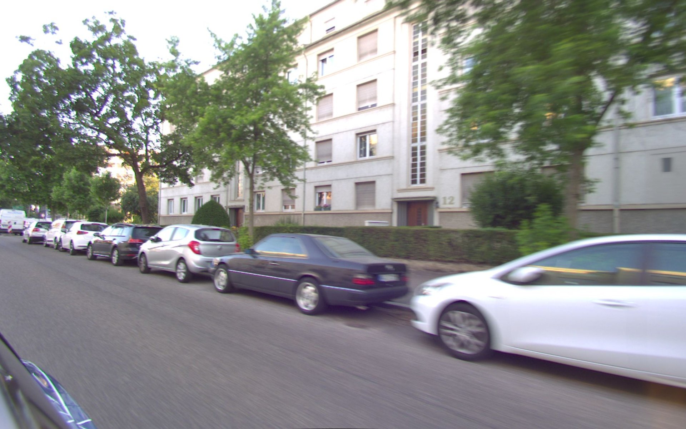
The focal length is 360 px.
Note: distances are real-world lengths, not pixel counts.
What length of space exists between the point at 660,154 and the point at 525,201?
6487 mm

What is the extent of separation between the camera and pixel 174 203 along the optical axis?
38.8 metres

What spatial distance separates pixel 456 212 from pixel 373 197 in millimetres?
5361

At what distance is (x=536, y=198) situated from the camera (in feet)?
34.7

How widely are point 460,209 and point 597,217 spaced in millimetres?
5511

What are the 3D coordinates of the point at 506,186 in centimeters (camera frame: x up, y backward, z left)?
(83, -1132, -535)

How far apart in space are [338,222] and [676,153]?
1599 centimetres

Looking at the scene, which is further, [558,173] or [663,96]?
[558,173]

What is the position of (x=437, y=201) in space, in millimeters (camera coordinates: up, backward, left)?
(598, -18606, -5223)

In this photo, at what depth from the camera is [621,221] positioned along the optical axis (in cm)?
1351

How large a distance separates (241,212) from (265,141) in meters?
16.0

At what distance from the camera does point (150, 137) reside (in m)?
23.1

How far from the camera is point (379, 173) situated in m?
20.9

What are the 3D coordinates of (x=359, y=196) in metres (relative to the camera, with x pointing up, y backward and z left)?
(1.02, -22.16, -1.34)

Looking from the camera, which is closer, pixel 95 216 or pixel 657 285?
pixel 657 285

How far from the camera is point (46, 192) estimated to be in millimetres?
40951

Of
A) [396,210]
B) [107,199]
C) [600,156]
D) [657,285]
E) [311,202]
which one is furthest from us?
[107,199]

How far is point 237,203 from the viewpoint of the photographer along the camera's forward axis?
31.0m

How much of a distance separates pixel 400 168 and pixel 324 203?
246 inches

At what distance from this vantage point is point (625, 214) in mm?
13449

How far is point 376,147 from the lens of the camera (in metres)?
25.1

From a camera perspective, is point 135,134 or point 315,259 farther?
point 135,134

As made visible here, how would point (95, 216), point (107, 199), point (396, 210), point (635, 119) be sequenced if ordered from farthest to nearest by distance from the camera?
1. point (95, 216)
2. point (107, 199)
3. point (396, 210)
4. point (635, 119)
